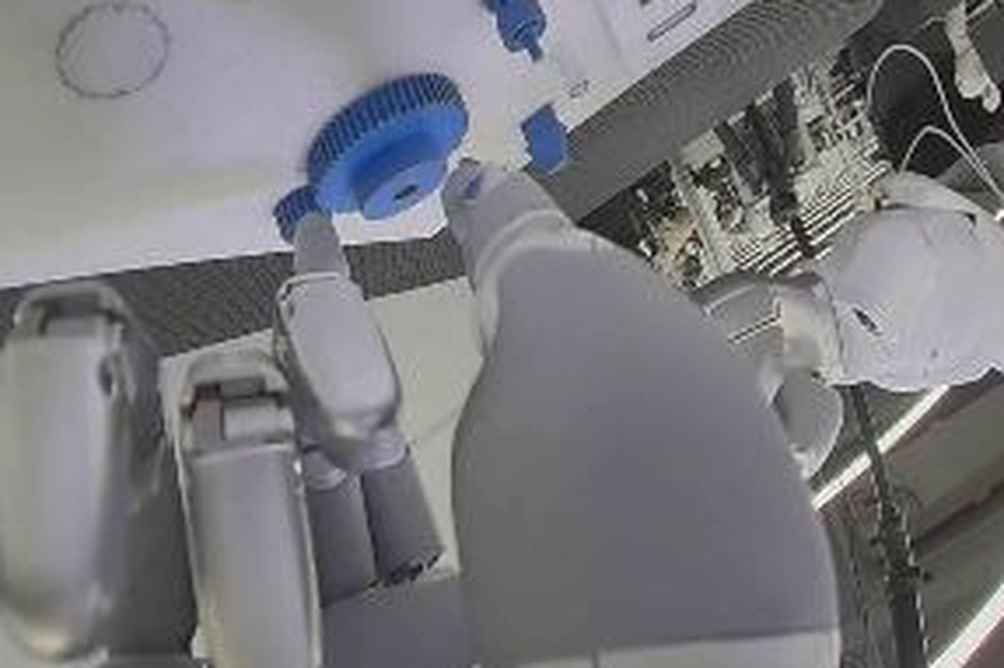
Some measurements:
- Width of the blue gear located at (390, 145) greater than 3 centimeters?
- Yep
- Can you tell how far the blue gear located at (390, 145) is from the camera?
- 15.8 centimeters
